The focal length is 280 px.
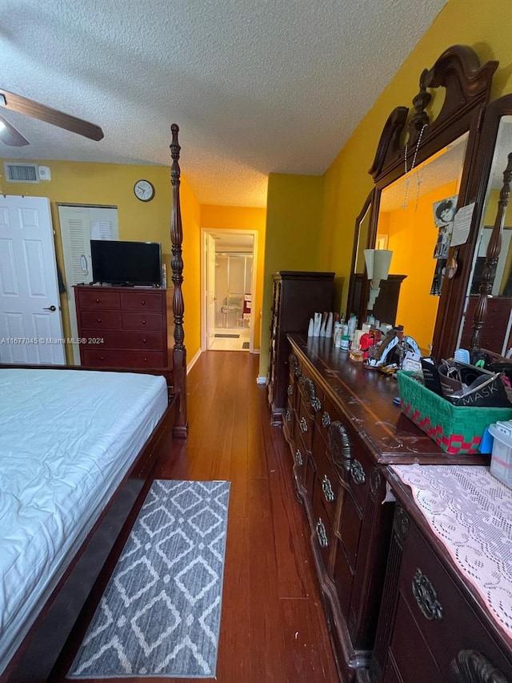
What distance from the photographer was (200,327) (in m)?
5.03

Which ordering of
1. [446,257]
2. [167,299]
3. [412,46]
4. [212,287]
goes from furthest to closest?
[212,287], [167,299], [412,46], [446,257]

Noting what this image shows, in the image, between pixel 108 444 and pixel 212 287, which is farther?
pixel 212 287

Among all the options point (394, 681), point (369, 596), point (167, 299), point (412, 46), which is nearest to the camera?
point (394, 681)

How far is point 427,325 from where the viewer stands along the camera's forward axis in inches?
49.3

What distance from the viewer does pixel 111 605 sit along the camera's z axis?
114cm

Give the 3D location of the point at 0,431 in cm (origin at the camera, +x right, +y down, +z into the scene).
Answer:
(-115, 40, 125)

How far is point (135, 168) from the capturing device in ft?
10.4

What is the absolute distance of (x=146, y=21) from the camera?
1343 mm

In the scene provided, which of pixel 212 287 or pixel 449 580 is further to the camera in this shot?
pixel 212 287

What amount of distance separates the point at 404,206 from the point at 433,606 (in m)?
1.60

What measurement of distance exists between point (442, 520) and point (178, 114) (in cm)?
276

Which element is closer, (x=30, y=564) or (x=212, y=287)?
(x=30, y=564)

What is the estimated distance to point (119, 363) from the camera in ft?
10.4

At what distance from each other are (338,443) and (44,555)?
95 centimetres

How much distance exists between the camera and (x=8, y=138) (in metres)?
1.85

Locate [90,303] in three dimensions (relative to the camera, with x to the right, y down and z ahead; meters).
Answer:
(-1.79, -0.41, 2.99)

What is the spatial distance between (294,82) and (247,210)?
296 cm

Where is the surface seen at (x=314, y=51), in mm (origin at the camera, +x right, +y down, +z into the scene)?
(308, -1539, 1477)

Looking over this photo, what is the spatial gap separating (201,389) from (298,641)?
2613 mm

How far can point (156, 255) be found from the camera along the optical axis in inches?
121

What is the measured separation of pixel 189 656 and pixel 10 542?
2.51ft

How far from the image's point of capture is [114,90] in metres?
1.87
